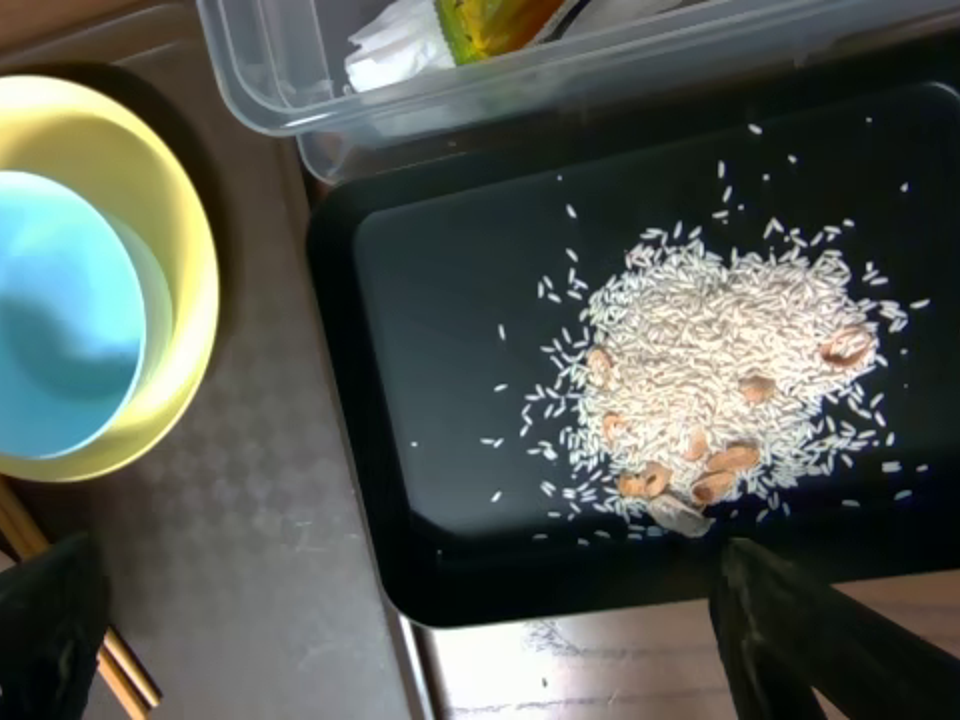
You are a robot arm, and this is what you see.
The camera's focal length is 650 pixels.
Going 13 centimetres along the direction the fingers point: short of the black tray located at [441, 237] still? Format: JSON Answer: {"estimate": true}
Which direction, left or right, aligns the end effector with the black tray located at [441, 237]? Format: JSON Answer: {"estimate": "right"}
